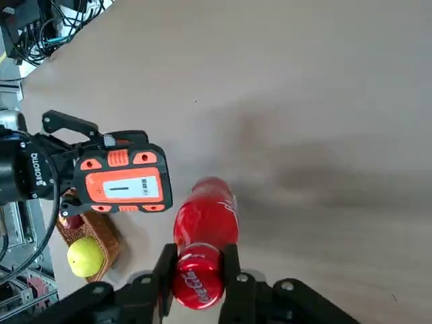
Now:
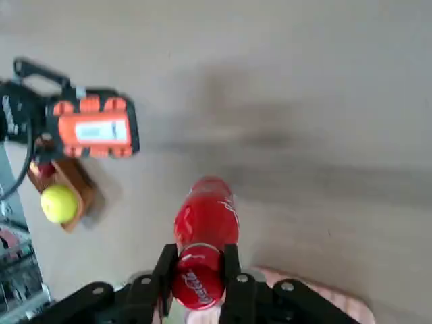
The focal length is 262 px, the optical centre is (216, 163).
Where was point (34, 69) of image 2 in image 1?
[62, 124]
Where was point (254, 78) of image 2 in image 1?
[287, 121]
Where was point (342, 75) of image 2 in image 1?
[390, 112]
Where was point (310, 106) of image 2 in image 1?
[354, 147]
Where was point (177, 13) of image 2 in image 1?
[203, 63]
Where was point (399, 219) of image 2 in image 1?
out of view
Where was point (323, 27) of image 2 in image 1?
[361, 63]
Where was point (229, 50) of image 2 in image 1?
[257, 94]
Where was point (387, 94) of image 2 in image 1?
out of view
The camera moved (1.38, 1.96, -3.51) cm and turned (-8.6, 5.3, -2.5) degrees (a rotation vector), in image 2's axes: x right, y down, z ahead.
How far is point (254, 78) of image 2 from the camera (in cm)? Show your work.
Match in image 1: (287, 121)
Lens distortion: small
Corrected for the turn = (287, 121) rotated by (8.6, -5.3, 2.5) degrees = (266, 83)
Parallax in x = 266 - 254 = 12 px
Pixels from centre = 266 - 216 = 50 px
Depth = (focal length * move right - pixels from centre * move ahead) / parallax = (262 * 1.38 - 50 * (-3.51)) / 12 = (361.56 - (-175.5)) / 12 = 537.06 / 12 = 44.8 cm
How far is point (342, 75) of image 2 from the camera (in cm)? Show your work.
Match in image 1: (390, 112)
Lens distortion: small
Corrected for the turn = (390, 112) rotated by (8.6, -5.3, 2.5) degrees = (366, 81)
Parallax in x = 366 - 342 = 24 px
Pixels from centre = 366 - 216 = 150 px
Depth = (focal length * move right - pixels from centre * move ahead) / parallax = (262 * 1.38 - 150 * (-3.51)) / 24 = (361.56 - (-526.5)) / 24 = 888.06 / 24 = 37.0 cm
